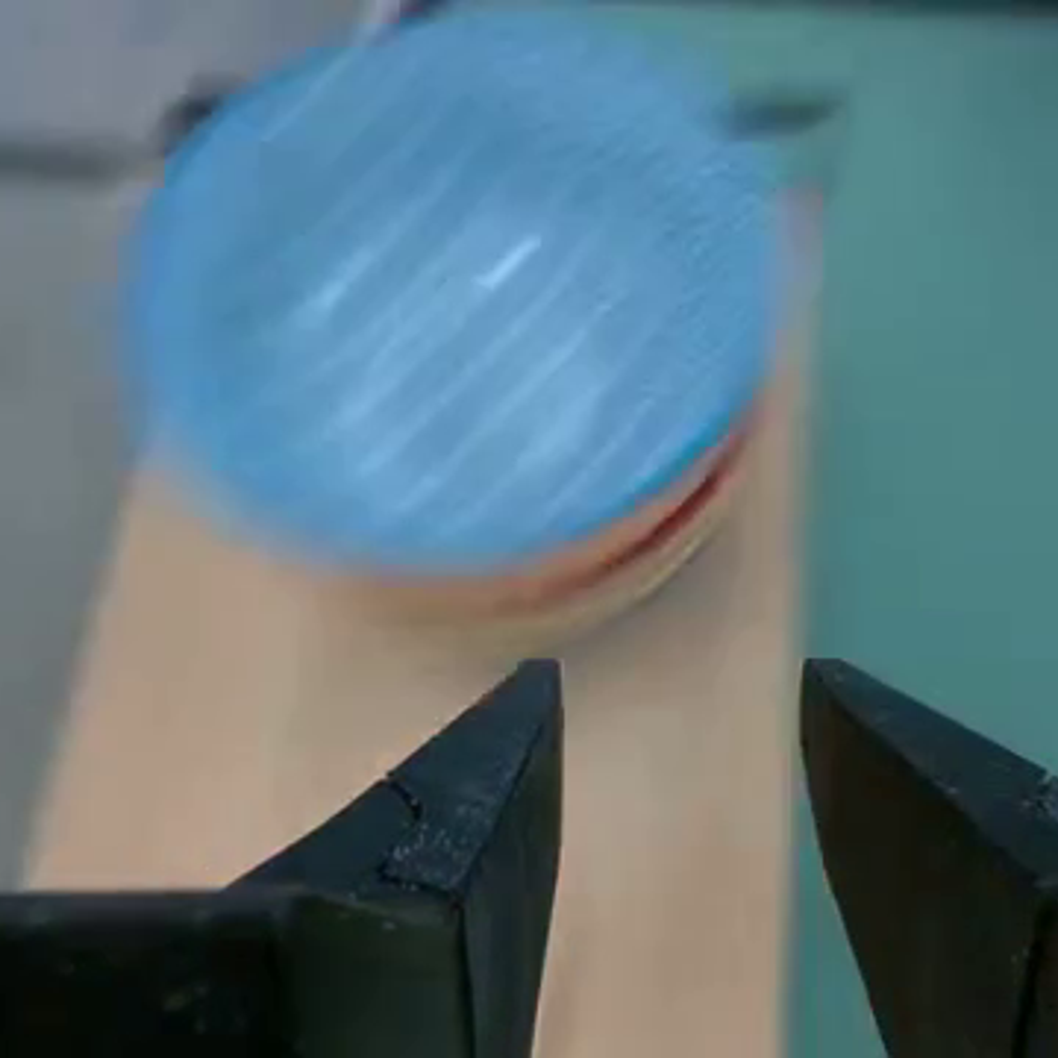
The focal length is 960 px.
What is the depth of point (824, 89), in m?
0.514
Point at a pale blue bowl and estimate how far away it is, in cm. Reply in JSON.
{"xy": [456, 280], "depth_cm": 18.6}
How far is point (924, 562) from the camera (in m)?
0.415
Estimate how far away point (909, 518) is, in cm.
42.3
